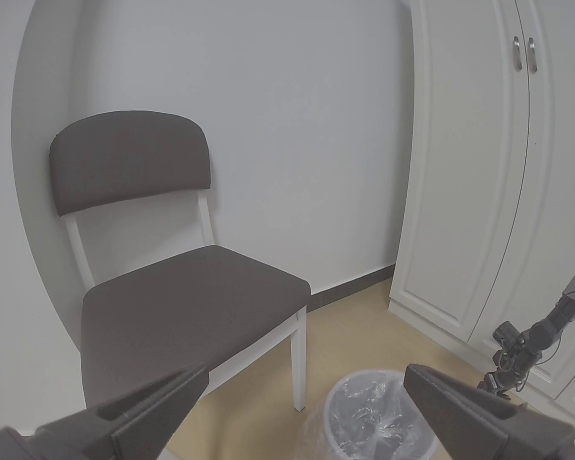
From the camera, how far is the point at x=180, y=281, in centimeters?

approx. 40.6 centimeters

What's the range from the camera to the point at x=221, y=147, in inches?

approx. 24.5 inches

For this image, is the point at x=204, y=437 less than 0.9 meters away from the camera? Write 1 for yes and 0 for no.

1

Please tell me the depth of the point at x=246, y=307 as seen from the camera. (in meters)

approx. 0.325 meters

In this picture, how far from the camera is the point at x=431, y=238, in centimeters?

approx. 69.9 centimeters

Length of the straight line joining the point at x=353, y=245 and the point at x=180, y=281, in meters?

approx. 0.802 meters

